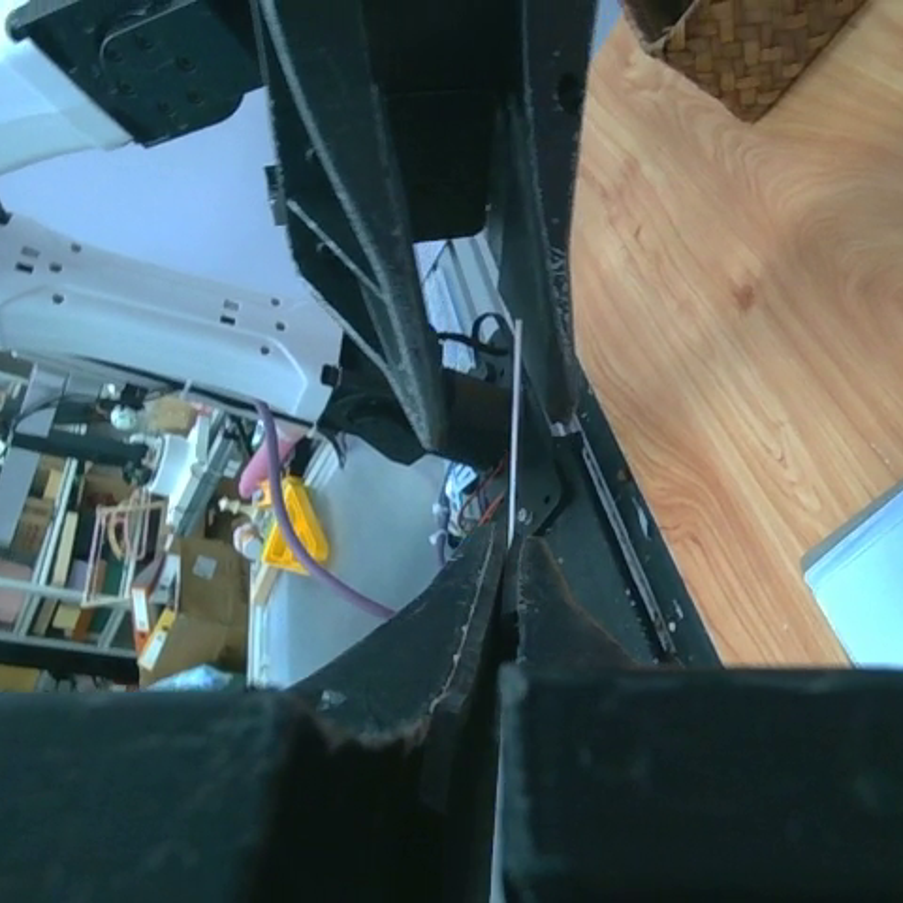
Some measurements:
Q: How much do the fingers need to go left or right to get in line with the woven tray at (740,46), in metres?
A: 0.111 right
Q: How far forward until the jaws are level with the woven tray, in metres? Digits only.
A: 0.359
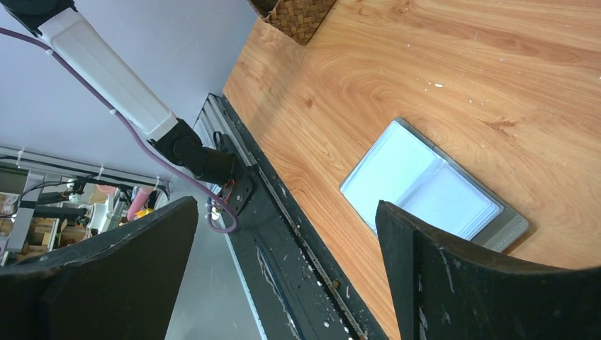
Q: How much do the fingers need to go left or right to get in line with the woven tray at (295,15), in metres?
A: 0.001 right
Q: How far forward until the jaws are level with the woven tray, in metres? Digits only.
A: 0.387
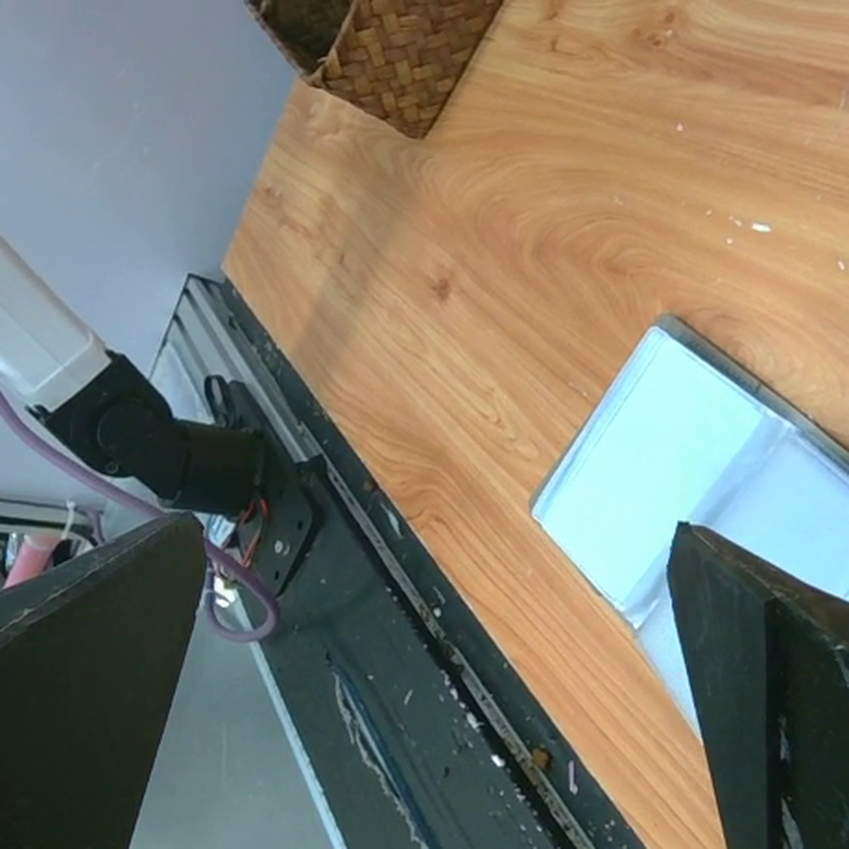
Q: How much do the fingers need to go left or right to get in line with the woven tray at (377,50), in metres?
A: 0.045 left
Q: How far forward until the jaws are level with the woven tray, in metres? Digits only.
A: 0.377
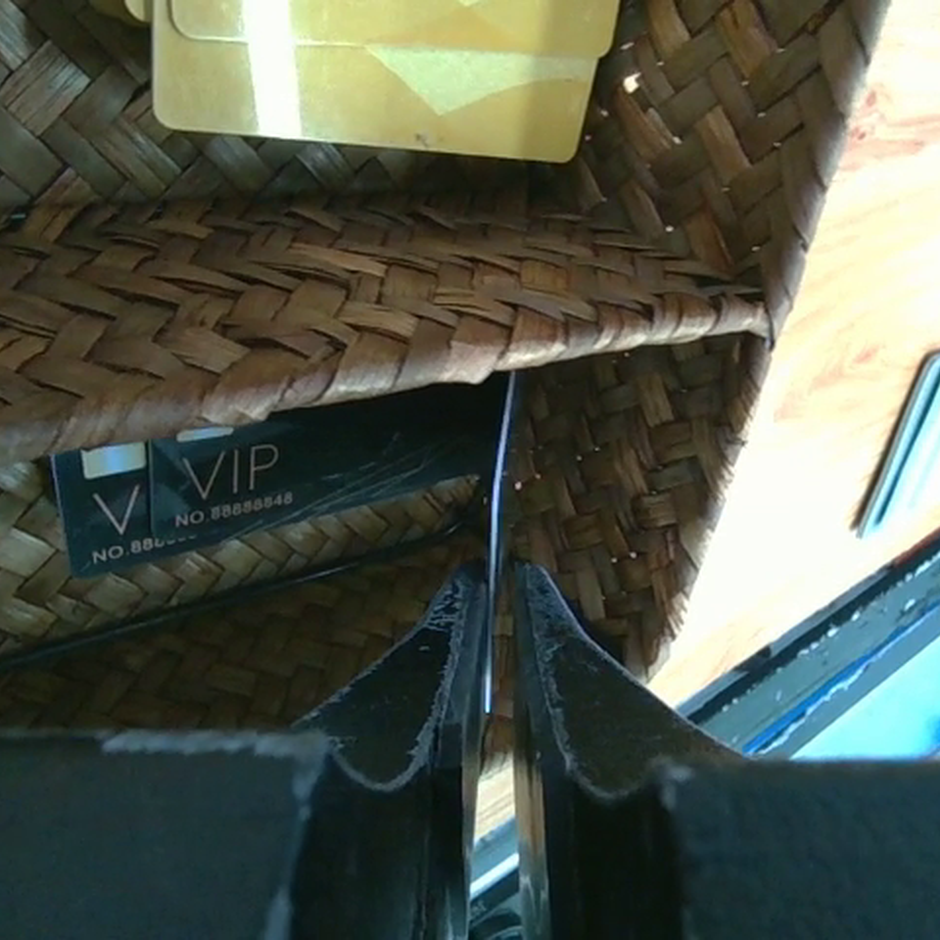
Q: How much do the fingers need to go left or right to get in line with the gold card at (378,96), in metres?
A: 0.020 left
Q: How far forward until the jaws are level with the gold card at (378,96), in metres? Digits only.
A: 0.059
